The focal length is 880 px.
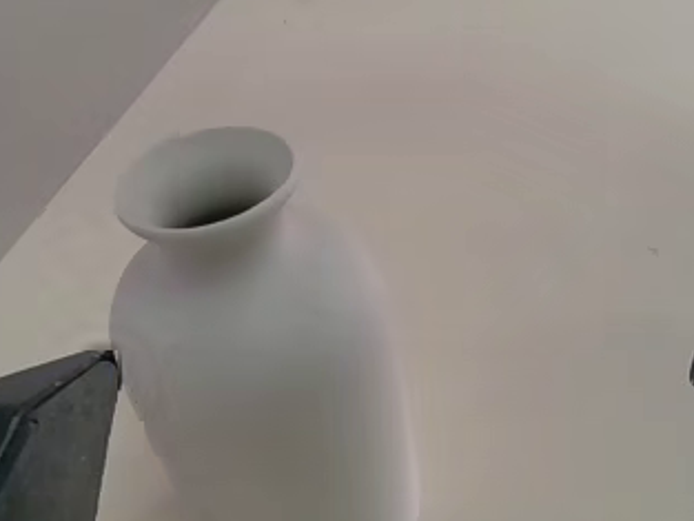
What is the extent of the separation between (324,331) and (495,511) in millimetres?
107

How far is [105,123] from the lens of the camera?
536 millimetres

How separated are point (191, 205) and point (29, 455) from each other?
0.516 feet

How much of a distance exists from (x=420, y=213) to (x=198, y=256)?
0.22 metres

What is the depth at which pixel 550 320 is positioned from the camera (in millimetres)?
346

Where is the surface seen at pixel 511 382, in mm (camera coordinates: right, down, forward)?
(61, 46, 323)

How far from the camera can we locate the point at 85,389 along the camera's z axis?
0.295 ft

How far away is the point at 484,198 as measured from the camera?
16.32 inches

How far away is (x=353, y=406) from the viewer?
0.23 meters

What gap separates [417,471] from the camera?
0.979 ft

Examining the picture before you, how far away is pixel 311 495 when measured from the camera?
9.17 inches

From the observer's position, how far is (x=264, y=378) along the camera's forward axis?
0.21m

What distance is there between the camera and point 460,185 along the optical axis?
16.75 inches

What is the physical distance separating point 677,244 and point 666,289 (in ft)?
0.09

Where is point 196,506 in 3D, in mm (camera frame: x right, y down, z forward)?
(-43, 70, 242)

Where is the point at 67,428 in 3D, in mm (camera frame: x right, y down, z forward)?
(-27, 16, 83)
